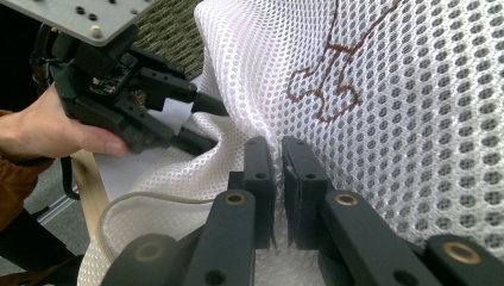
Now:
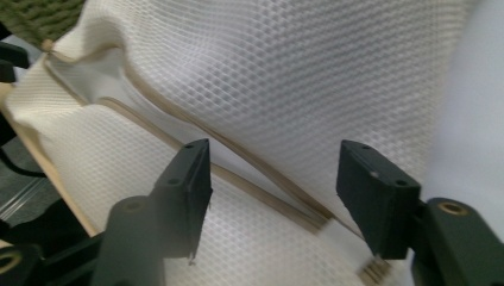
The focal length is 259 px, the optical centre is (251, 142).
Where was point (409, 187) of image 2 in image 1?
on the gripper
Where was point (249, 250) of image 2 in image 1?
out of view
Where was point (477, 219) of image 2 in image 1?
on the gripper
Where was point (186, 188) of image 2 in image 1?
on the gripper
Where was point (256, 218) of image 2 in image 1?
out of view
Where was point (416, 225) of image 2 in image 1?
on the gripper
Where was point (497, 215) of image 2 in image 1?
out of view
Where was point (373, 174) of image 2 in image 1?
on the gripper
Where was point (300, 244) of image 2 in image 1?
out of view
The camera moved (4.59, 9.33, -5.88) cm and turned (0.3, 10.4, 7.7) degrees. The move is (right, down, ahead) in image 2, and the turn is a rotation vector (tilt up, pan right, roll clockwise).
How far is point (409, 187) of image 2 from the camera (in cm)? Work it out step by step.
Match in image 1: it moves with the camera, so can't triangulate
Estimated depth ~ 6.7 cm
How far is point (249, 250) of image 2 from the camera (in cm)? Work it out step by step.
Match in image 1: out of view, so can't triangulate
Estimated depth ~ 11.5 cm
